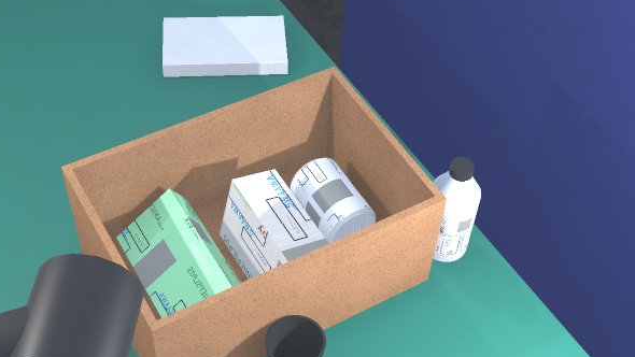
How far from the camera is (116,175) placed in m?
1.194

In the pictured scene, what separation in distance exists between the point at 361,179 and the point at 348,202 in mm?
80

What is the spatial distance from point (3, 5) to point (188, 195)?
545mm

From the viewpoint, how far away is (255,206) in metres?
1.190

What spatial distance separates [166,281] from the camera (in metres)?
1.183

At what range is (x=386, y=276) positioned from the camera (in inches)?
47.34

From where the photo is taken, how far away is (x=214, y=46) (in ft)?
4.956

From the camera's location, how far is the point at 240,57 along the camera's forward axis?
4.913ft

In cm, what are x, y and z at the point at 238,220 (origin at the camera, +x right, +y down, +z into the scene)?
(-10.1, 5.4, 122.6)

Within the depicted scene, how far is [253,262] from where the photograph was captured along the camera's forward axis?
121.6 cm

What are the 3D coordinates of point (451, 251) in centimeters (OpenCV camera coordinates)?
(17.8, 9.7, 127.3)

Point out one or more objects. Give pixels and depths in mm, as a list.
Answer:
- cup (295,350): 1169 mm
- can (330,199): 1253 mm
- bottle (456,209): 1206 mm
- box (266,224): 1173 mm

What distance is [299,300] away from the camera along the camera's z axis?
3.697 ft
